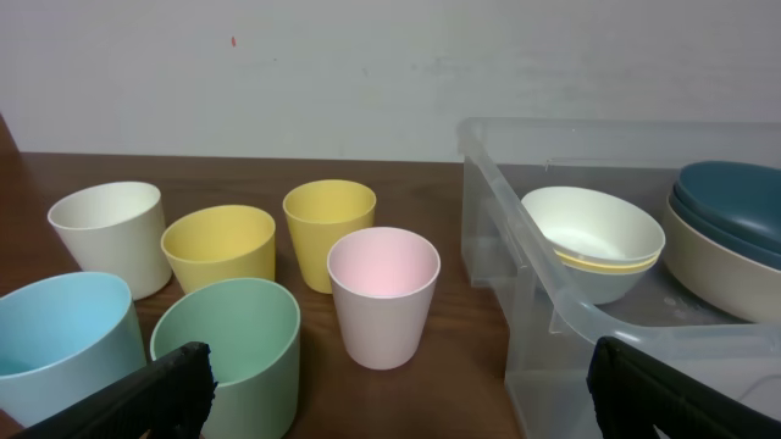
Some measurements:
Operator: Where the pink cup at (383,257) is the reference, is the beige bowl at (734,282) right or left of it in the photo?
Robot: right
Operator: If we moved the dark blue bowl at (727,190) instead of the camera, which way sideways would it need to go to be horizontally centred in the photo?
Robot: left
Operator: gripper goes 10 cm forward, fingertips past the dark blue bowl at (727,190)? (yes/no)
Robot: No
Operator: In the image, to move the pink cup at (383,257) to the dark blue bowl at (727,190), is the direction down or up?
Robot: up
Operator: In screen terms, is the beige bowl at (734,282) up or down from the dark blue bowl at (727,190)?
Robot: down
